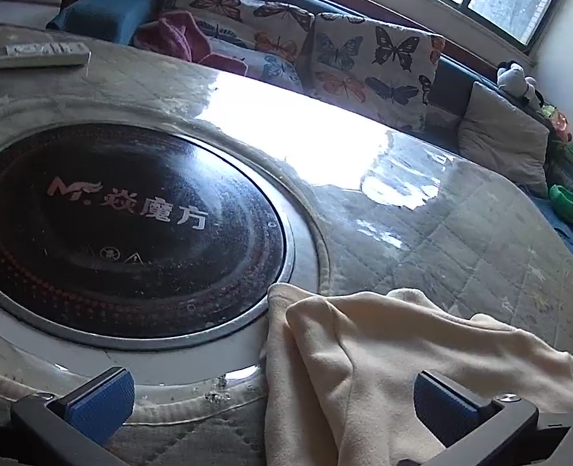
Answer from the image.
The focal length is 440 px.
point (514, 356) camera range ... 26.5 centimetres
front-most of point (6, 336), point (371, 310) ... point (6, 336)
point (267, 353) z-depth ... 21.2 centimetres
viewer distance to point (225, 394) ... 19.2 centimetres
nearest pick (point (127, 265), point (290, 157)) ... point (127, 265)
